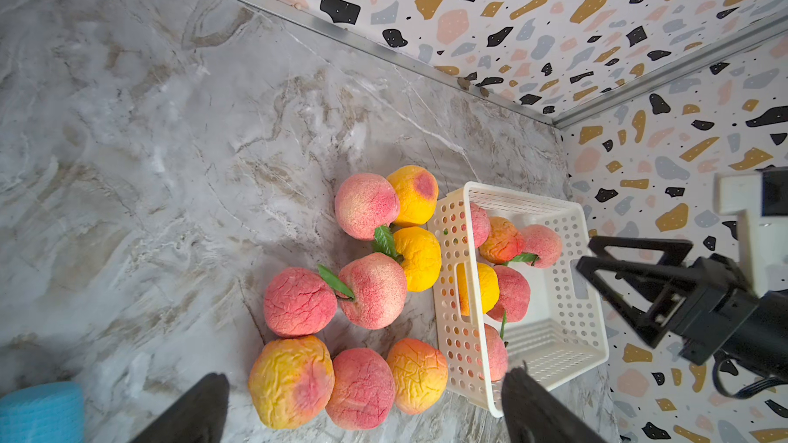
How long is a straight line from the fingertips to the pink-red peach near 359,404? 19.4cm
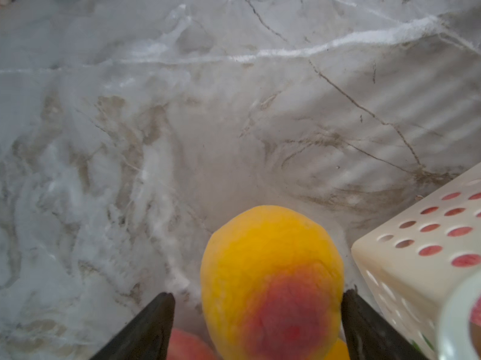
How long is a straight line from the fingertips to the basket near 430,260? 7.2cm
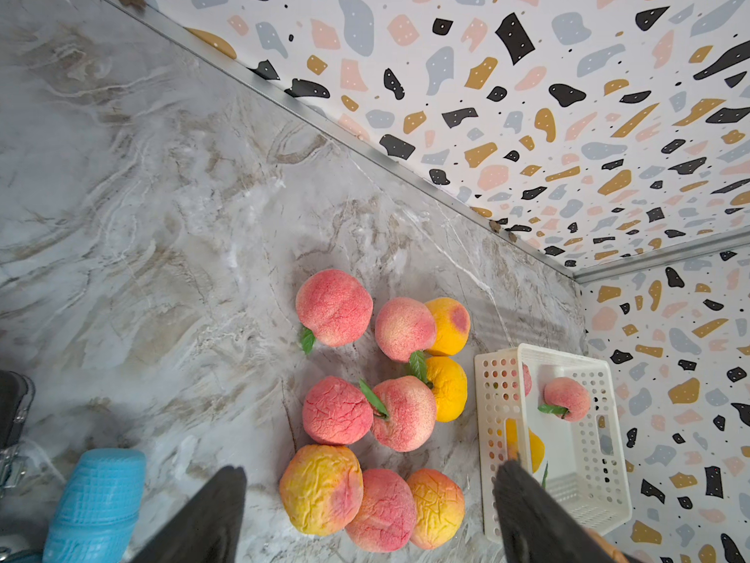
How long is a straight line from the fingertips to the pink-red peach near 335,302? 22.2cm
